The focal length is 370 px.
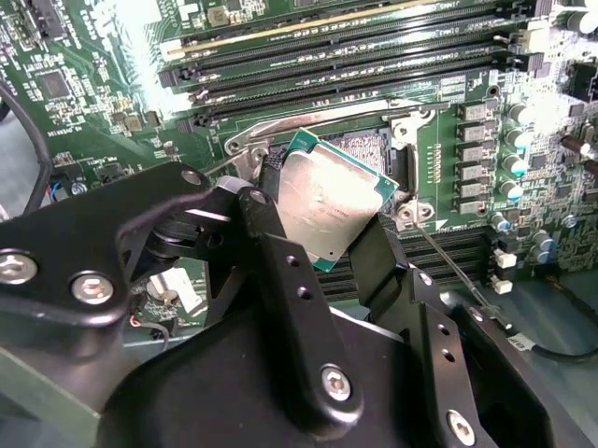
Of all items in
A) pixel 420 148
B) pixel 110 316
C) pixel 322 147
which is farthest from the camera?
pixel 420 148

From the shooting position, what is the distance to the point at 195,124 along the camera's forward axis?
0.164m

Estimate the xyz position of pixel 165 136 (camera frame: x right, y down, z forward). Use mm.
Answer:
(-65, -42, 182)

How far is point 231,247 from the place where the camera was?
11.0 centimetres

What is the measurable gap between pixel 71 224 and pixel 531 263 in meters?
0.245

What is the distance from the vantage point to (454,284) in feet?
0.762

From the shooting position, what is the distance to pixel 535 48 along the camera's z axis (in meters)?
0.146

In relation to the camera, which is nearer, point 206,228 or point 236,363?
point 236,363

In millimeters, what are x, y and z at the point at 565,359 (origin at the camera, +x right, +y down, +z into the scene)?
(136, 70, 186)

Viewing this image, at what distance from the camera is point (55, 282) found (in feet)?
0.198

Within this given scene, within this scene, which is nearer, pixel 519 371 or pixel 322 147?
pixel 519 371

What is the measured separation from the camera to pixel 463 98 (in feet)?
0.568

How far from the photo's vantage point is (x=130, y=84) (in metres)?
0.169

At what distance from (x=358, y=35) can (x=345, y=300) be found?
15.3 cm

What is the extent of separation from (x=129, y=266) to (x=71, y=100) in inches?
4.92

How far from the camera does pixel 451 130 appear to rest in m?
0.181

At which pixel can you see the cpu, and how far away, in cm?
(333,201), 15.0 cm

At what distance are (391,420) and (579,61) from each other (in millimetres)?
182
